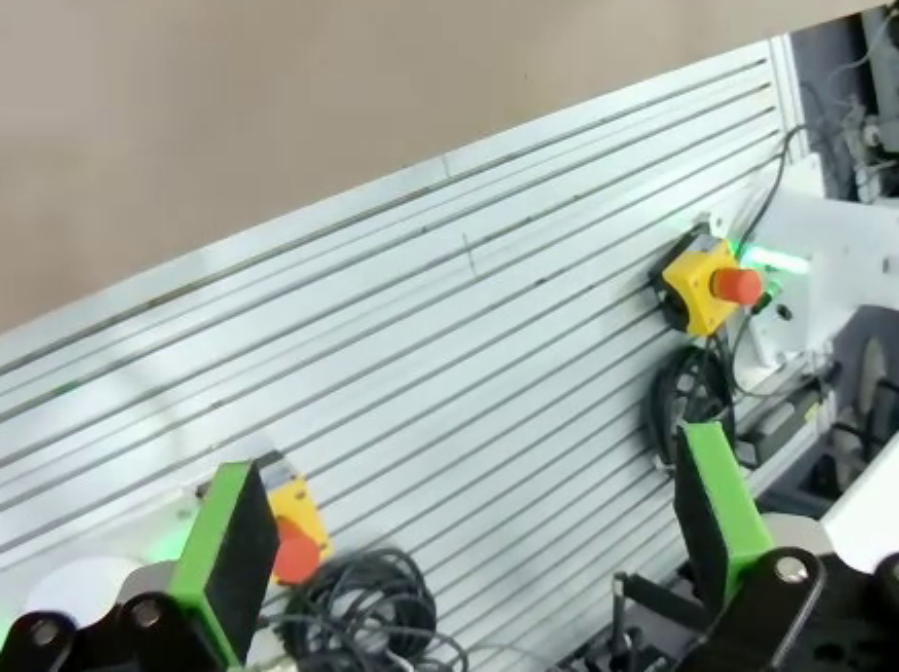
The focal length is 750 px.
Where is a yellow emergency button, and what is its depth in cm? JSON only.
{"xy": [718, 284], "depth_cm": 72.1}
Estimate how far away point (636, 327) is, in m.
0.77
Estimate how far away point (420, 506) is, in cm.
64.8
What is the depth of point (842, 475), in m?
2.36
